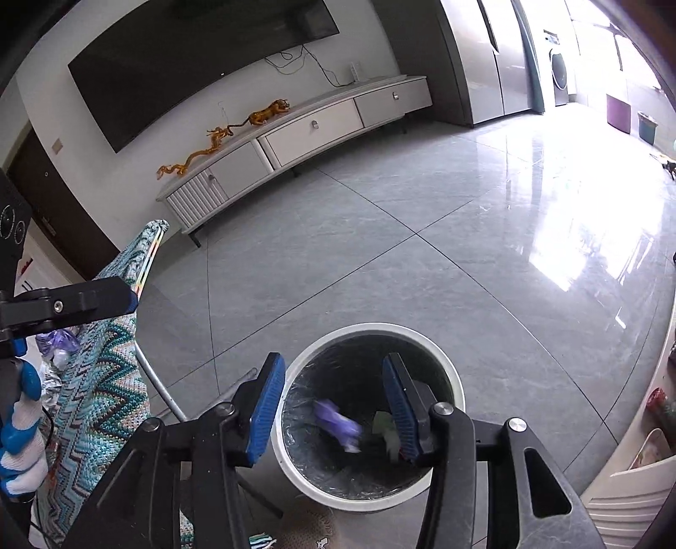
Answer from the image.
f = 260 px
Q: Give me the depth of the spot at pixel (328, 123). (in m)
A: 1.251 m
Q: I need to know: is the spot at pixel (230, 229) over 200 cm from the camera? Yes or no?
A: No
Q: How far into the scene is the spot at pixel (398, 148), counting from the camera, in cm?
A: 130.5 cm
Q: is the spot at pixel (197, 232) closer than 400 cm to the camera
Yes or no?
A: Yes
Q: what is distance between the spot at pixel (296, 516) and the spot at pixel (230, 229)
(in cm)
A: 134.6 cm
